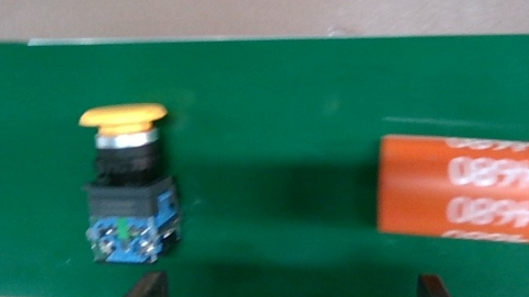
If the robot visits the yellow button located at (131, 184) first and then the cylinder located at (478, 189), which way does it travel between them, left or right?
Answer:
Right
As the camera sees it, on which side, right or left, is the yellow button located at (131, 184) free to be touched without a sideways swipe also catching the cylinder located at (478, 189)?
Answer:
Left
